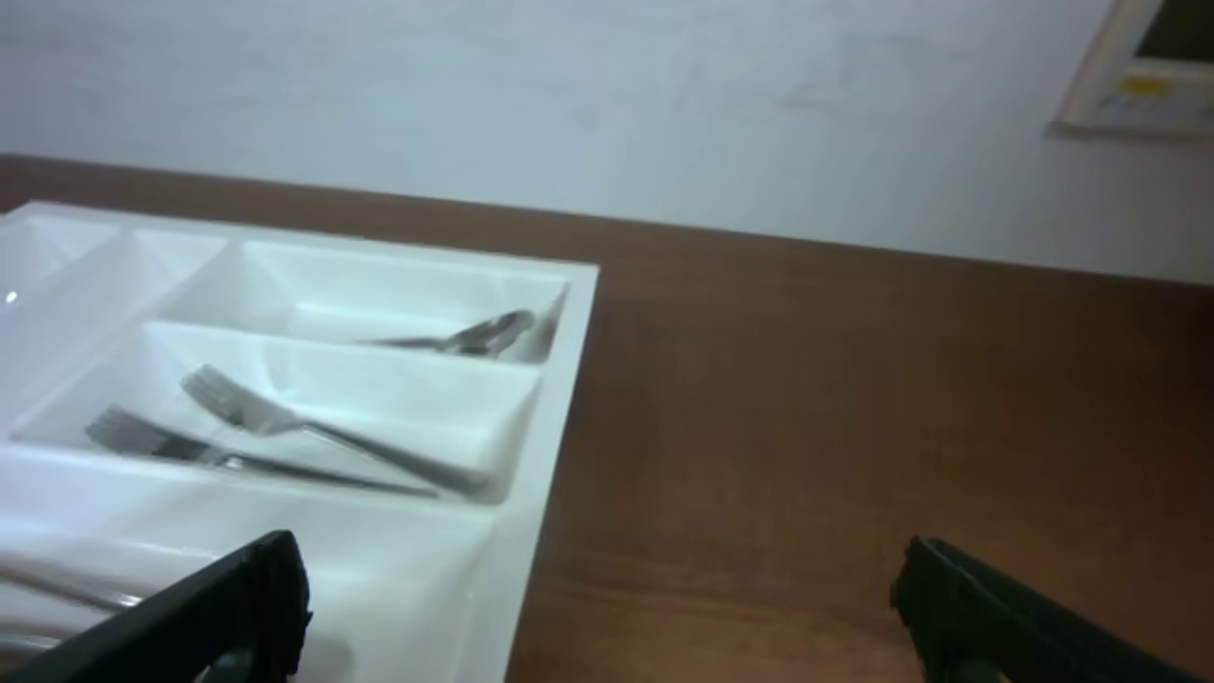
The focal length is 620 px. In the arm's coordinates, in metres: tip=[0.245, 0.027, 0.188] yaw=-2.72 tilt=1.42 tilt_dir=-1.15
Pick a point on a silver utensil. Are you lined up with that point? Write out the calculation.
Silver utensil: pixel (120, 429)
Spot straight below the gripper: below the image
Error right in the image ~ -0.276 m
Error up in the image ~ 0.203 m
Image right, in the arm's axes = (cos(yaw), sin(yaw)) = (cos(-2.72), sin(-2.72)) = (-0.912, -0.409)
Image up, in the arm's axes = (-sin(yaw), cos(yaw)) = (0.409, -0.912)
Move = error right * image right + error up * image up = -0.276 * (-0.912, -0.409) + 0.203 * (0.409, -0.912) = (0.335, -0.072) m
New position = tip + move = (0.245, 0.027) + (0.335, -0.072) = (0.580, -0.045) m
Distance to move = sqrt(0.335**2 + (-0.072)**2) = 0.343 m
Lined up (within 0.02 m)? 0.343 >= 0.02, so no
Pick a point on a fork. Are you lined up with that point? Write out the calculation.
Fork: pixel (230, 401)
Spot straight below the gripper: below the image
Error right in the image ~ -0.237 m
Error up in the image ~ 0.242 m
Image right, in the arm's axes = (cos(yaw), sin(yaw)) = (cos(-2.72), sin(-2.72)) = (-0.912, -0.409)
Image up, in the arm's axes = (-sin(yaw), cos(yaw)) = (0.409, -0.912)
Move = error right * image right + error up * image up = -0.237 * (-0.912, -0.409) + 0.242 * (0.409, -0.912) = (0.315, -0.124) m
New position = tip + move = (0.245, 0.027) + (0.315, -0.124) = (0.560, -0.097) m
Distance to move = sqrt(0.315**2 + (-0.124)**2) = 0.339 m
Lined up (within 0.02 m)? 0.339 >= 0.02, so no
